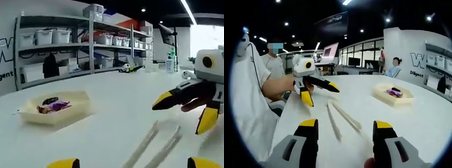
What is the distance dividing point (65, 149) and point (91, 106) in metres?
0.194

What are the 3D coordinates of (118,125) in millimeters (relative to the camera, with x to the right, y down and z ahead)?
(11, 81, 246)

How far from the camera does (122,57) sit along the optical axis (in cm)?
396.9

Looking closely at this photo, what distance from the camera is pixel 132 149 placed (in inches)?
6.66

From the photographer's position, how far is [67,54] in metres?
2.726

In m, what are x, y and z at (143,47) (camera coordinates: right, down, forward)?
(1.026, -1.222, 4.140)

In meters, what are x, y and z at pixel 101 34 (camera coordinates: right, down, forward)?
(-0.326, -1.320, 3.292)

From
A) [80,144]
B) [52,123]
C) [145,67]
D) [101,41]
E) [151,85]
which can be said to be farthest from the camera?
[101,41]

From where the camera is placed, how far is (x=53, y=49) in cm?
217.6

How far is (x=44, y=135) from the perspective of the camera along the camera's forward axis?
0.218 m

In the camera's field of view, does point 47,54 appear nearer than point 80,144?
No

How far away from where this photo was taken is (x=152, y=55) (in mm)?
4644

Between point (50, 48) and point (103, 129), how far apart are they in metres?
2.237

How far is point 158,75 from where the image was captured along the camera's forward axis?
3.399 feet

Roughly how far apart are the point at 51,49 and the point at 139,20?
3.644m

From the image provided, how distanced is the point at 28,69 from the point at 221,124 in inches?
91.29

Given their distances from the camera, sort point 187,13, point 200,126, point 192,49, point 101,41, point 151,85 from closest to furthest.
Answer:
point 200,126, point 151,85, point 101,41, point 187,13, point 192,49

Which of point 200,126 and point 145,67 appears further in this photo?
point 145,67

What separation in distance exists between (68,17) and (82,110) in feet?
7.610

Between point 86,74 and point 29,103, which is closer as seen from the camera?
point 29,103

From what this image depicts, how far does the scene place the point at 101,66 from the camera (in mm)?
3013

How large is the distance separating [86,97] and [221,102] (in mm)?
326

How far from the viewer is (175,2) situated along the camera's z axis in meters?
3.195
